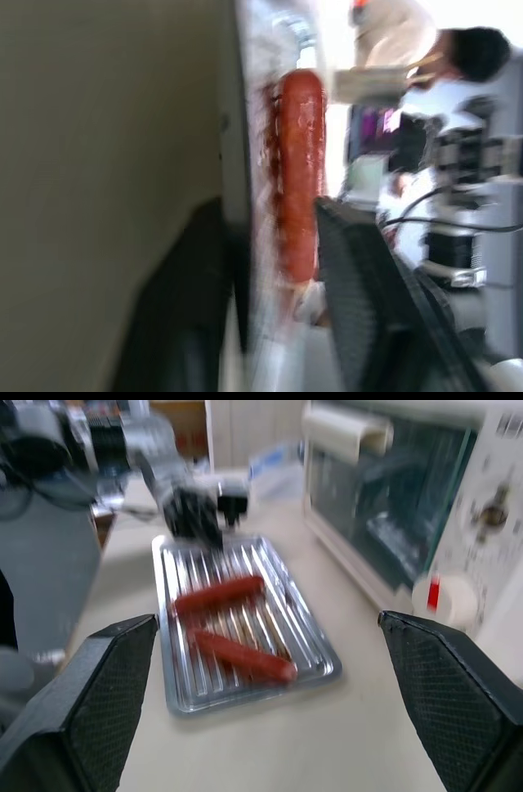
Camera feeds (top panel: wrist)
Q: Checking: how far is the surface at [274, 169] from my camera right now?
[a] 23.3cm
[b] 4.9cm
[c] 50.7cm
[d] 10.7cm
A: d
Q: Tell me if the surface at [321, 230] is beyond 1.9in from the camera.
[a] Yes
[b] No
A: a
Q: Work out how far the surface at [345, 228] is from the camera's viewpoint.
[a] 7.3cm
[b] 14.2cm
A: a
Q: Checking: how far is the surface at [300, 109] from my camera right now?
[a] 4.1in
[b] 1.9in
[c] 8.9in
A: a
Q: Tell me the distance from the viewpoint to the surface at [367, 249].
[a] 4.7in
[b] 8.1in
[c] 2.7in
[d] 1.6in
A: c
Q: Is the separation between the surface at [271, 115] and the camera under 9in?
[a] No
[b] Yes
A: b
